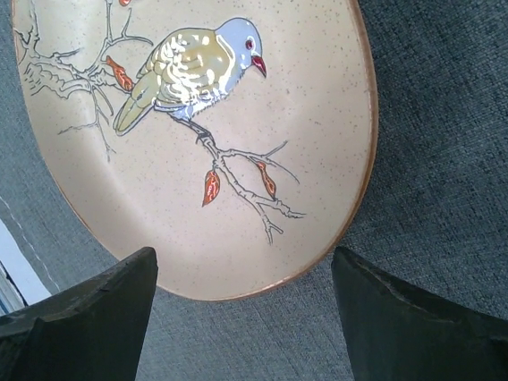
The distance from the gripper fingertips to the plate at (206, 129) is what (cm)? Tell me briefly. Looks like 6.3 centimeters.
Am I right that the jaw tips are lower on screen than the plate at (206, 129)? Yes.
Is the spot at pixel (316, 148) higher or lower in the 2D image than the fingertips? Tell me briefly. The spot at pixel (316, 148) is higher in the 2D image.
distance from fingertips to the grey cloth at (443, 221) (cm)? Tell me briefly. I estimate 8.1 centimeters.
